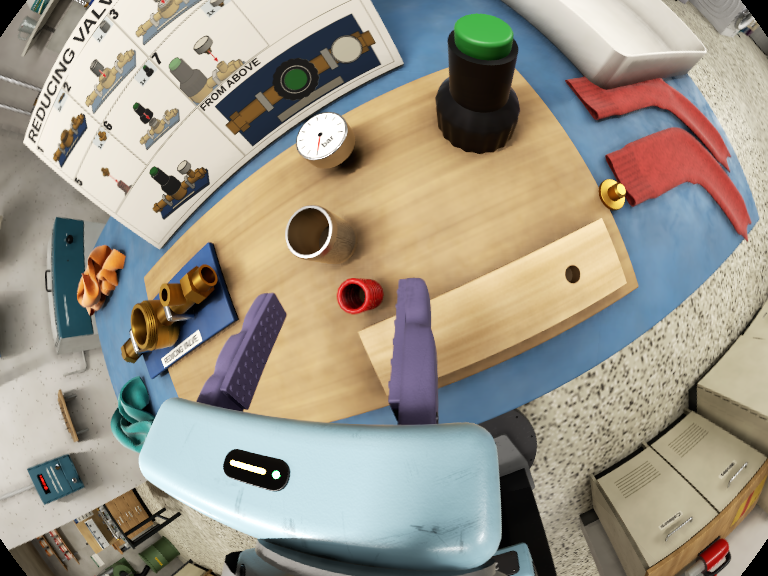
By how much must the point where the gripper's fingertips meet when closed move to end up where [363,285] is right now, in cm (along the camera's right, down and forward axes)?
(-2.1, -0.4, 7.4)

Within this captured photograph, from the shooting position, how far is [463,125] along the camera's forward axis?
0.592 ft

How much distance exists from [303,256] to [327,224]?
61mm

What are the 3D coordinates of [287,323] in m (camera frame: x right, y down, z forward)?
(-0.095, 0.035, 0.258)

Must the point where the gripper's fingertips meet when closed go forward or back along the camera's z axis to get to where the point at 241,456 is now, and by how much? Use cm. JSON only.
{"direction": "back", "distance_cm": 6.8}

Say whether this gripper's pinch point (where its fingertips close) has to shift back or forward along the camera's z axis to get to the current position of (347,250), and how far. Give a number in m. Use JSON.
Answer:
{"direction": "forward", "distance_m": 0.105}

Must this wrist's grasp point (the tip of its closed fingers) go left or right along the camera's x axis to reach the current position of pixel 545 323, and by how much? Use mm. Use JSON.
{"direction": "right", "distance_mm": 119}

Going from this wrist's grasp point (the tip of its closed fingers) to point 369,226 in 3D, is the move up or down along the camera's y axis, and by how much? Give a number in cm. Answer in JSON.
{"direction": "up", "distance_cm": 5.6}

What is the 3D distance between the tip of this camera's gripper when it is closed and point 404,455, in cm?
7.8

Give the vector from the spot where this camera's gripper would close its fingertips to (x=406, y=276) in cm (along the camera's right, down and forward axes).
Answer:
(1.2, -1.2, 11.2)

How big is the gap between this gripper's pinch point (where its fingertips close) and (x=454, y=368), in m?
0.118

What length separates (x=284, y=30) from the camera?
0.566ft

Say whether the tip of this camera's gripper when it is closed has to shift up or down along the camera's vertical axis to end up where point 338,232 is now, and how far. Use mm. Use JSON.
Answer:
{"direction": "up", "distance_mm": 43}

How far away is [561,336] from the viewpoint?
0.691ft

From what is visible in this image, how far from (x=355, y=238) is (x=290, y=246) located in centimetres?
6.0

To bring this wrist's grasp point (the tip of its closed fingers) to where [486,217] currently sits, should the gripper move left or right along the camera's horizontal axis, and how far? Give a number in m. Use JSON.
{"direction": "right", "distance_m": 0.078}

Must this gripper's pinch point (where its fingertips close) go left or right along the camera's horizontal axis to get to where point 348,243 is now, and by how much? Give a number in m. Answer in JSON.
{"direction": "left", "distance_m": 0.036}

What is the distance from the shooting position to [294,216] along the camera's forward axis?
0.196 meters

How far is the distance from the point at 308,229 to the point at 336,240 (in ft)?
0.143

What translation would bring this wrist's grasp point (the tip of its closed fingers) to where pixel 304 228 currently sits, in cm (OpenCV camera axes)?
(-7.3, -5.1, 9.9)
